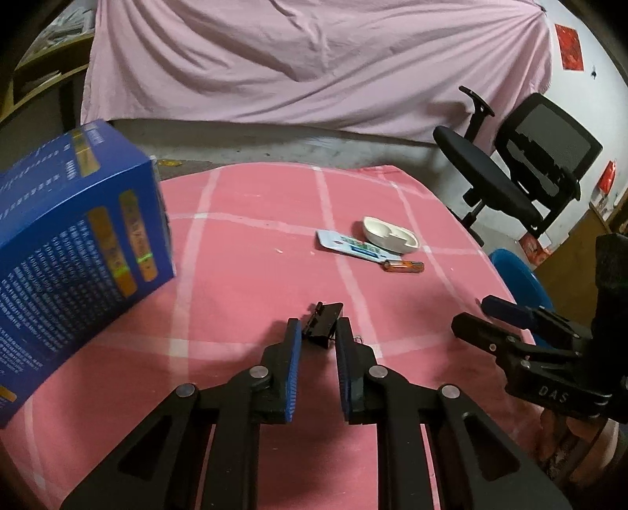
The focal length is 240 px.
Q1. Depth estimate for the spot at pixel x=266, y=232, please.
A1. 6.7 inches

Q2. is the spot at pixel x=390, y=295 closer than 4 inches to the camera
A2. no

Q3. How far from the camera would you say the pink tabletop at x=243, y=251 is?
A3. 6.0 inches

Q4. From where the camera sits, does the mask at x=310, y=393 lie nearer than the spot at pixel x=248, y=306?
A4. can't see any mask

